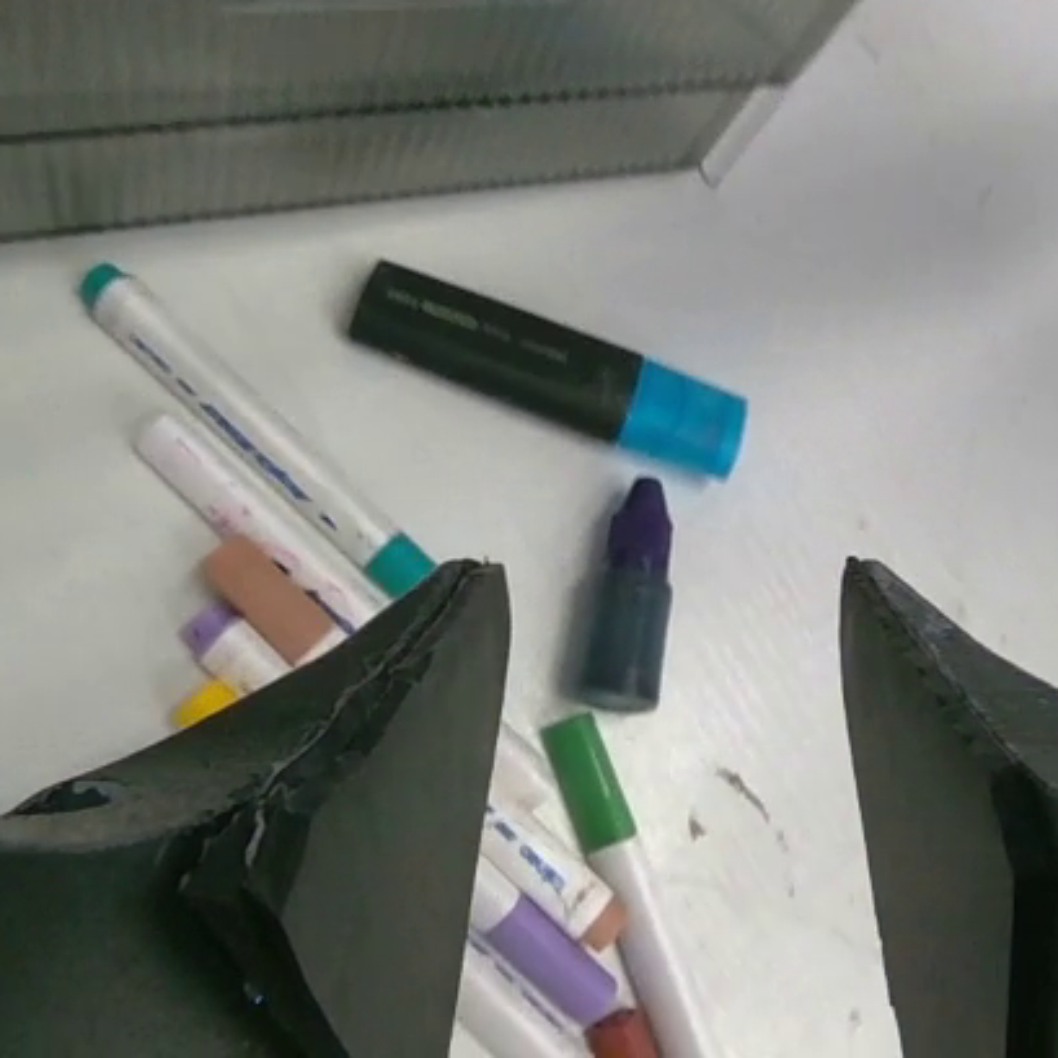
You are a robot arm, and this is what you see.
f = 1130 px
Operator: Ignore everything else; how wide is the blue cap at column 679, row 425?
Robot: Approximately 3.1 centimetres.
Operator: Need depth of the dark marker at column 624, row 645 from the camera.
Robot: 26.8 centimetres or so.
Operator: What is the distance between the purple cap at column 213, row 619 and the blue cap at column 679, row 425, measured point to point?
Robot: About 12.1 centimetres.
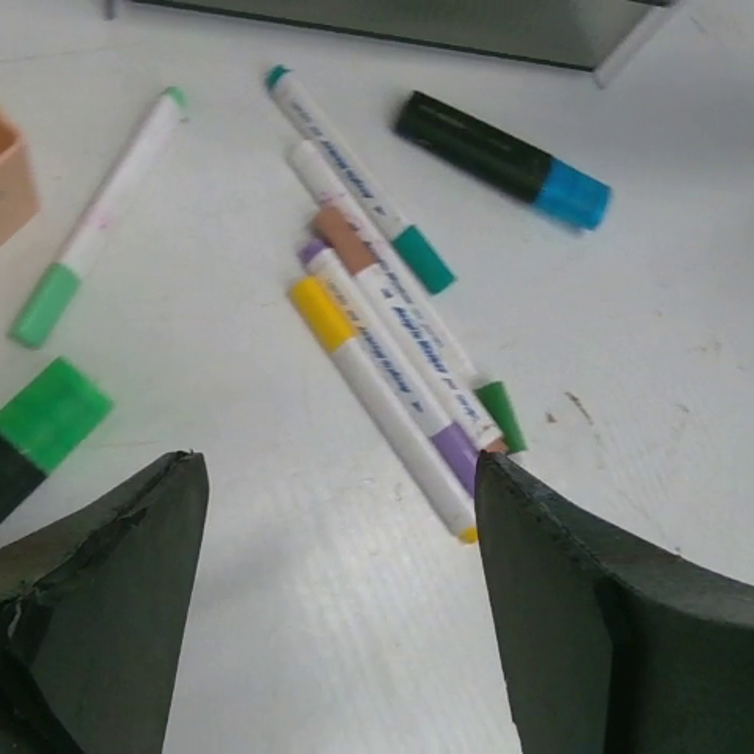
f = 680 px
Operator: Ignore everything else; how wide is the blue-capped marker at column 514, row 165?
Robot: Approximately 2.3 centimetres.
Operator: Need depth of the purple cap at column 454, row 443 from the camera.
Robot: 26.4 centimetres or so.
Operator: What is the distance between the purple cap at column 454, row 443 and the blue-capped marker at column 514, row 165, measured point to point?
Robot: About 13.3 centimetres.
